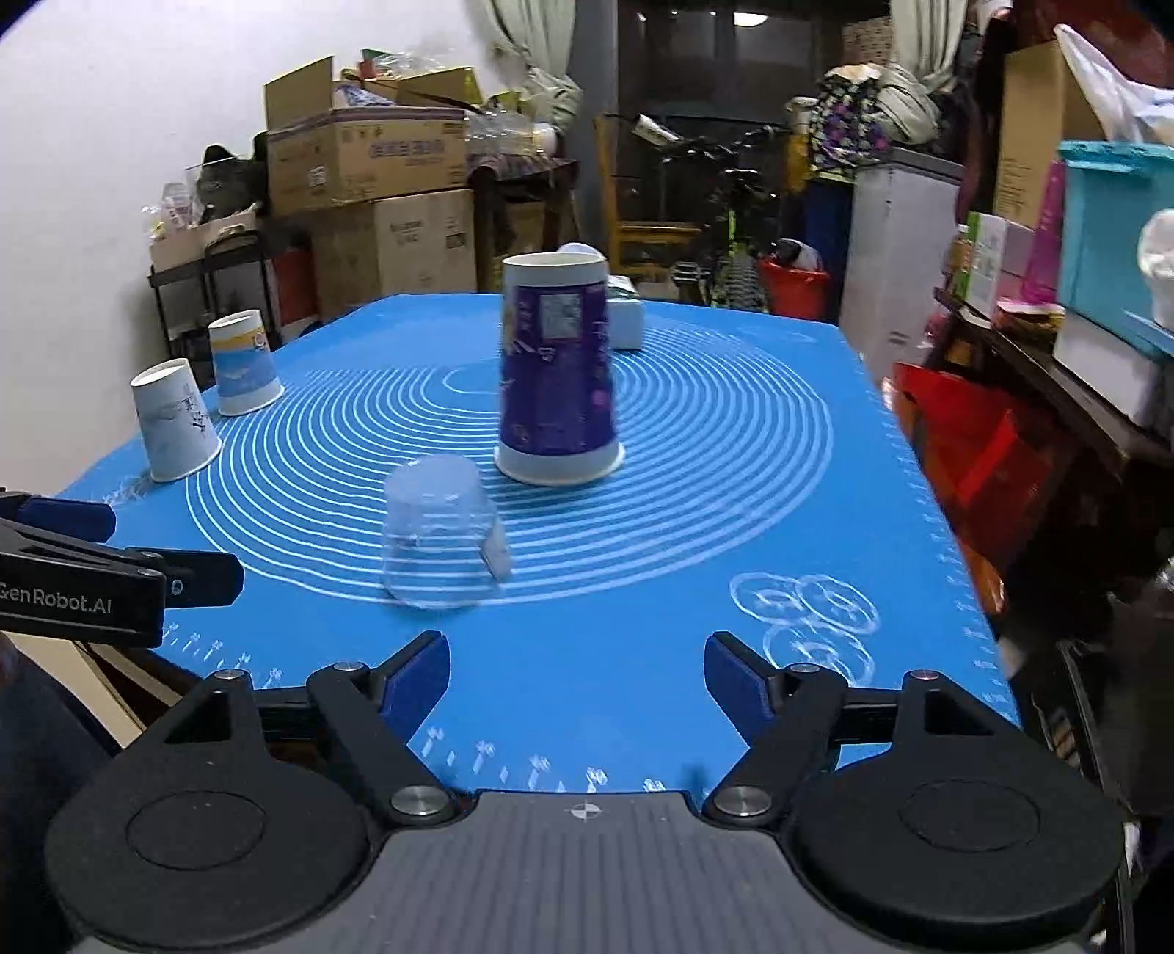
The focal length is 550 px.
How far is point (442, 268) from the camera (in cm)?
128.6
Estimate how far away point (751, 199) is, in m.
1.04
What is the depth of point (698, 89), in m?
2.36
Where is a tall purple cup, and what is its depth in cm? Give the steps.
Position in the image: (556, 439)
Edges: (501, 368), (610, 368)
Span in the image = 610 - 501 = 109 px
Actual span: about 5.9 cm
Distance from the camera = focal length * actual span / span in the image = 550 * 5.9 / 109 = 29.8 cm
